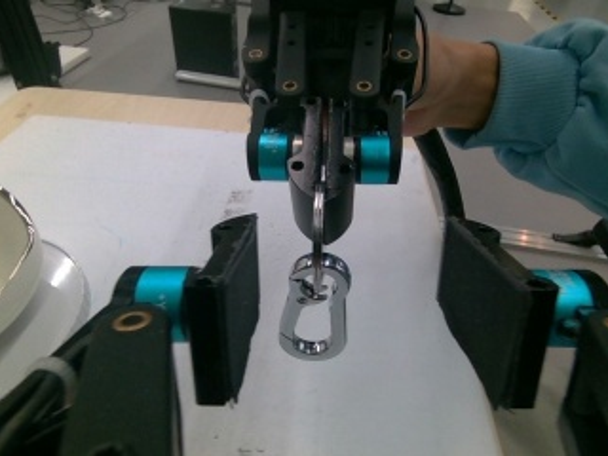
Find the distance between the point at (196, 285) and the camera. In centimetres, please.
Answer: 7.4 cm
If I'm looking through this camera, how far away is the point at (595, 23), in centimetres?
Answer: 24.1 cm
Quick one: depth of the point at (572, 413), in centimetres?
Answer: 7.0 cm
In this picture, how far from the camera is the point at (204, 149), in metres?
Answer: 0.499 m
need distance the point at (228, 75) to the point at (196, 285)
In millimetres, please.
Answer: 2030 mm
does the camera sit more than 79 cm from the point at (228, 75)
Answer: yes
